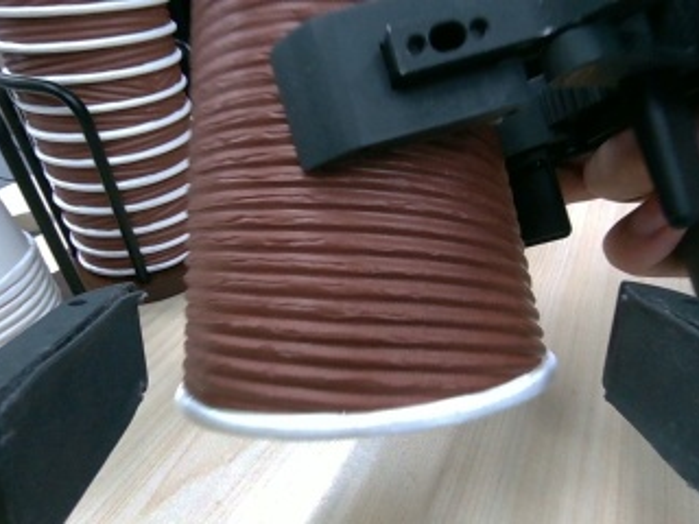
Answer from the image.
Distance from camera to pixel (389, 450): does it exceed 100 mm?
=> yes
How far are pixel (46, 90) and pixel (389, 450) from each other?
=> About 219 mm, straight-line.
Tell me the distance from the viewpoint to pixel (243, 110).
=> It's roughly 76 mm from the lens.
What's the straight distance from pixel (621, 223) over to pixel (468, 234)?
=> Close to 71 mm.
